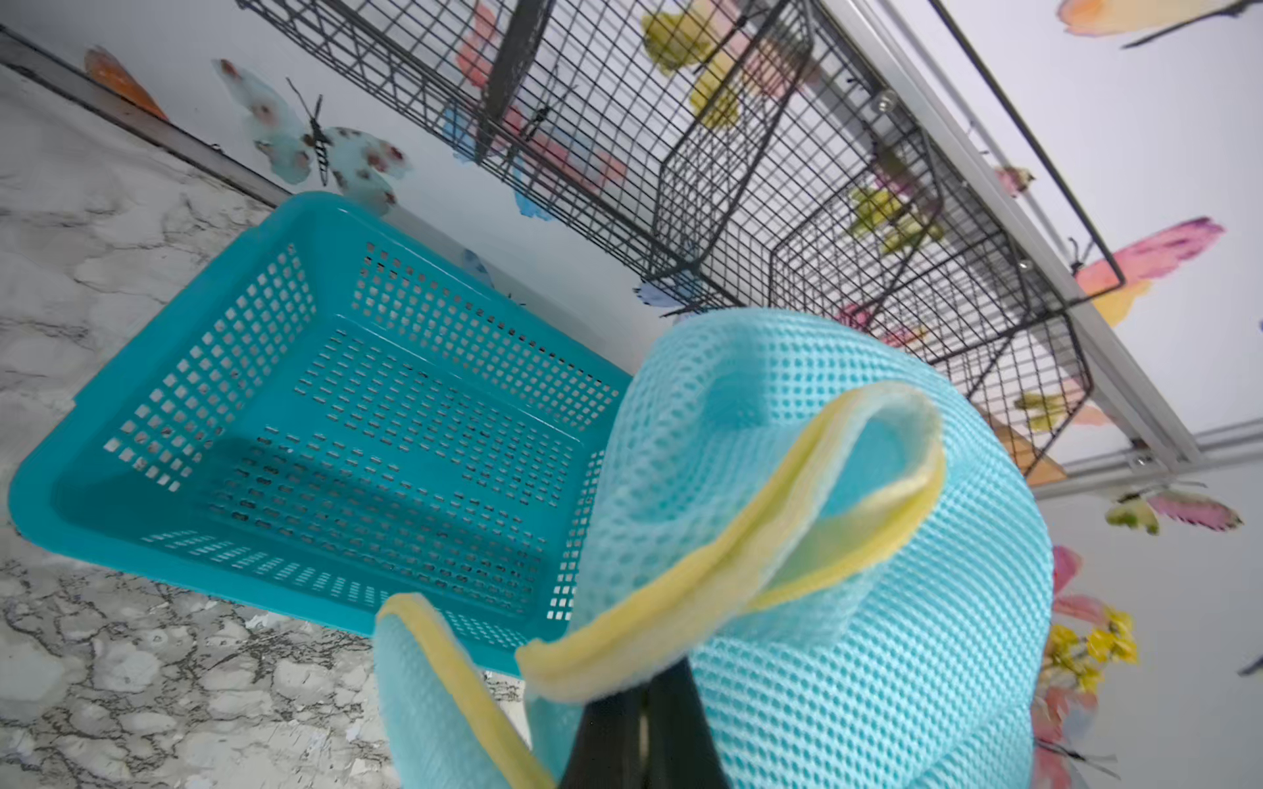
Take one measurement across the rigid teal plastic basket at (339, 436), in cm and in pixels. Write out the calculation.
Real span ≈ 26.9 cm
Edge pixels: (275, 610), (378, 220)
Span in pixels = √((378 − 275)² + (610 − 220)²) = 403 px
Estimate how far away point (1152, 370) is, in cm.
45.3
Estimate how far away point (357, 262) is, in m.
0.374
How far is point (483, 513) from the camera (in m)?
0.428
